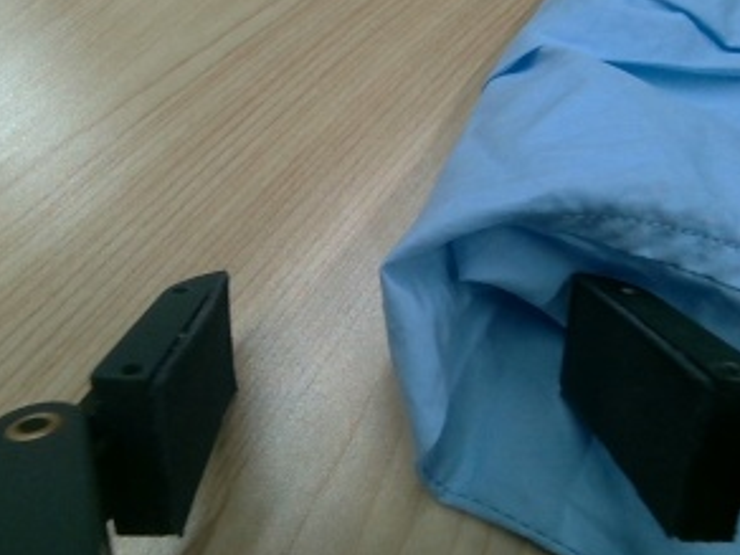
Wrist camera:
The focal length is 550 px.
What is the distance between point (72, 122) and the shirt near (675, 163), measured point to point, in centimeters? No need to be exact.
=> 14
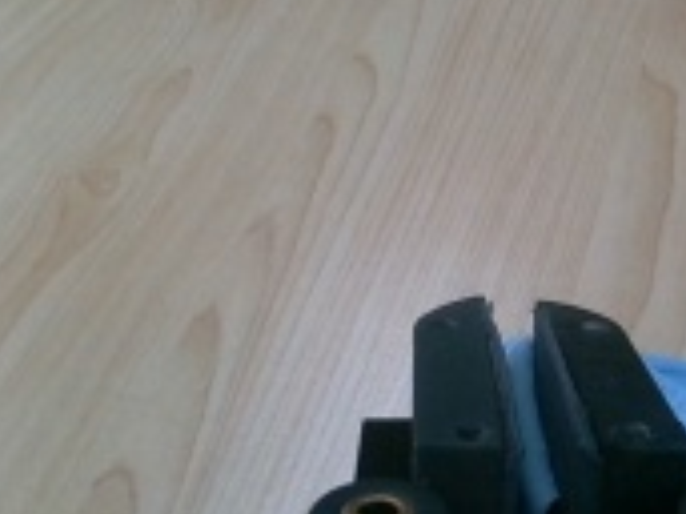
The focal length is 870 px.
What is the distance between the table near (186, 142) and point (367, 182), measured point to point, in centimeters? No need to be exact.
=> 6
